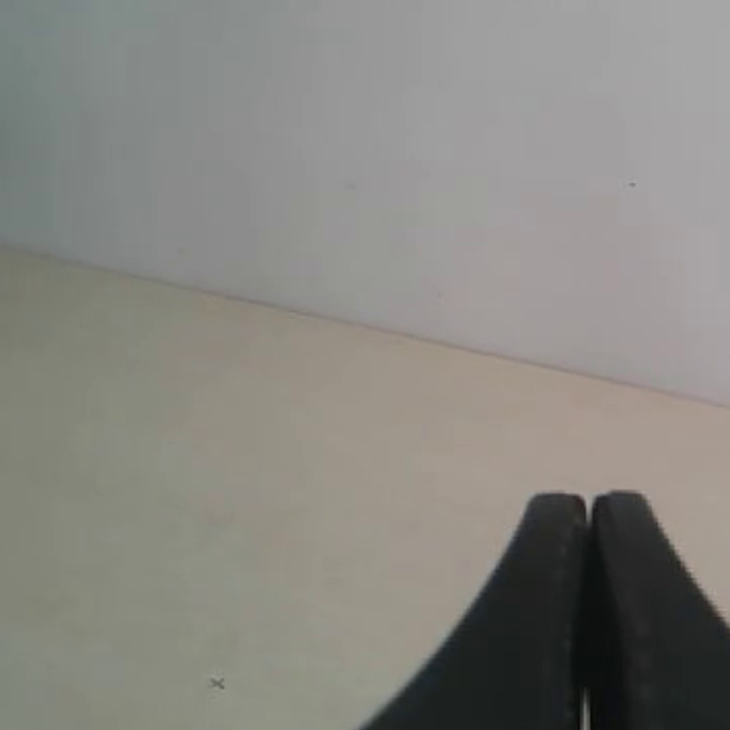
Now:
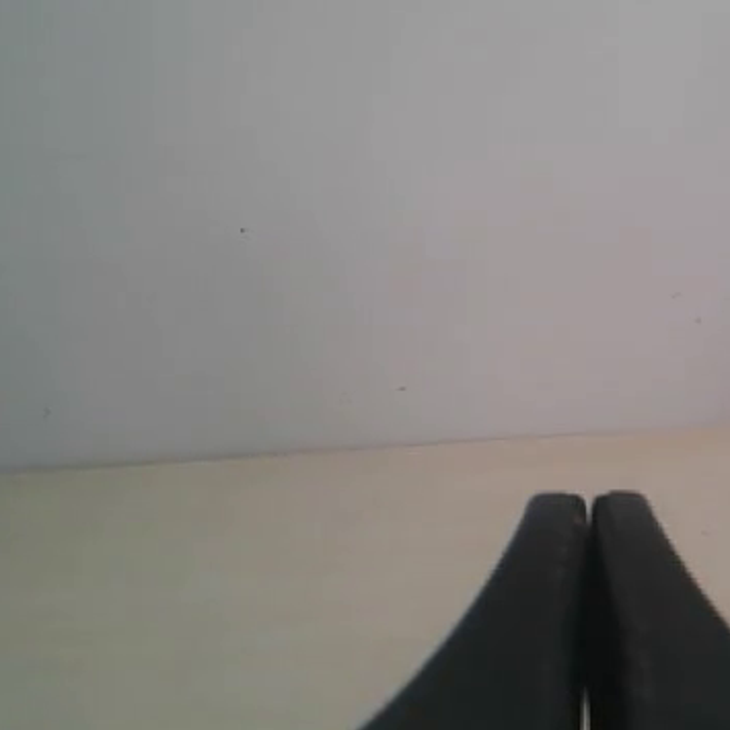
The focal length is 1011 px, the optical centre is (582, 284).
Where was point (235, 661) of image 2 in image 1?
hidden
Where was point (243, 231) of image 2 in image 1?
[634, 188]
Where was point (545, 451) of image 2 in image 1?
out of view
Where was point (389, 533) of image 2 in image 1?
[703, 494]
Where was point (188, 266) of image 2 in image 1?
[580, 208]
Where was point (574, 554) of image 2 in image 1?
on the gripper
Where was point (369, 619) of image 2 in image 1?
hidden
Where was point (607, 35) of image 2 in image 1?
out of view
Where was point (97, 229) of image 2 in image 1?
[516, 160]
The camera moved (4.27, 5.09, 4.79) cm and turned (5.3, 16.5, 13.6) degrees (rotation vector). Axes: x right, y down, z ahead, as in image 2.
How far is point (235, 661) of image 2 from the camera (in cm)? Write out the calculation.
Same point in image 1: hidden, so can't triangulate
Depth by eye ≈ 50.3 cm
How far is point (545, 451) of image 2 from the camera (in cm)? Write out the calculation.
Same point in image 1: out of view, so can't triangulate
Depth by eye ≈ 70.6 cm
